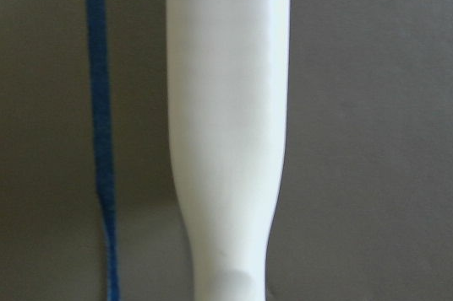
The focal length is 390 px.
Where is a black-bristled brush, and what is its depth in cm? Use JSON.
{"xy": [226, 88], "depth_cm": 9.8}
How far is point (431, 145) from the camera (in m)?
0.174
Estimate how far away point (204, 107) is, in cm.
9.9
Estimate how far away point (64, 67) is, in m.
0.198
